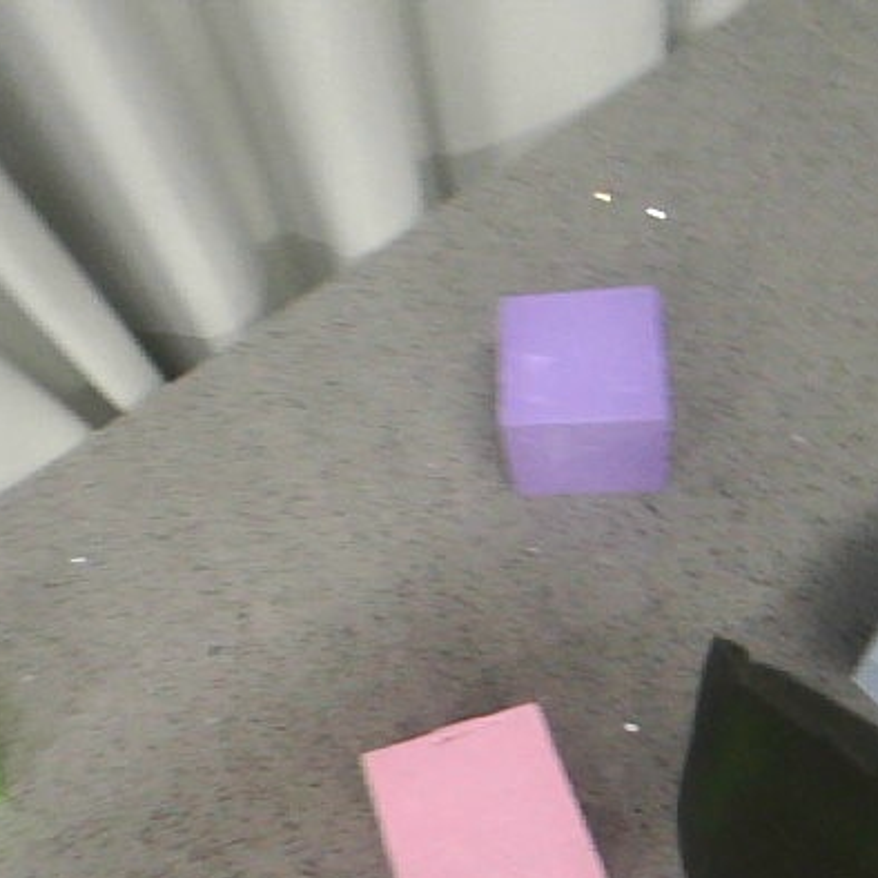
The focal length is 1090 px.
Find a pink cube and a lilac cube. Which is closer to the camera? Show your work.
Pink cube: pixel (491, 852), depth: about 34.0 cm
Lilac cube: pixel (584, 400), depth: about 40.5 cm
Compare the depths: 34.0 < 40.5
Answer: pink cube
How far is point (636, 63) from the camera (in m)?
0.544
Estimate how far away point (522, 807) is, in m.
0.343
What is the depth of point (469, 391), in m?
0.488
